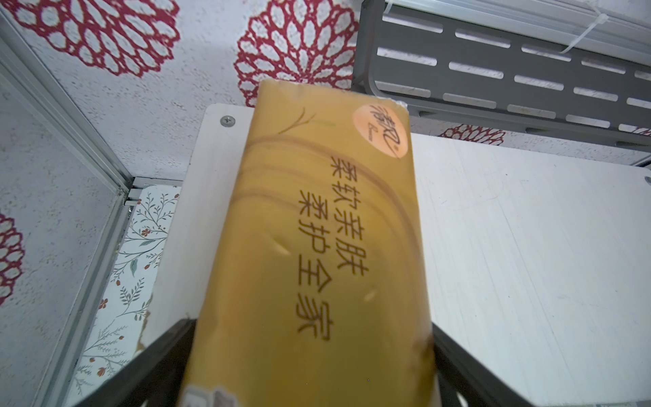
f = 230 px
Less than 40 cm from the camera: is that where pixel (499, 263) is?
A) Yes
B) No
A)
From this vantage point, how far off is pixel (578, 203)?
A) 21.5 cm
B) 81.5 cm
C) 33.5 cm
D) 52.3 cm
A)
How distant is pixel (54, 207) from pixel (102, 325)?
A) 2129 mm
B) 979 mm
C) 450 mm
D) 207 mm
D)
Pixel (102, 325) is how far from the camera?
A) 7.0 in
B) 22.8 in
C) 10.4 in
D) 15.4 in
D)
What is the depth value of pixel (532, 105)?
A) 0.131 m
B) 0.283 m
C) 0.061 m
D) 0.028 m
B)
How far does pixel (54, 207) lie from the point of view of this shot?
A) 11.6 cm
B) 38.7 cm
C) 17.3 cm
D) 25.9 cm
B)
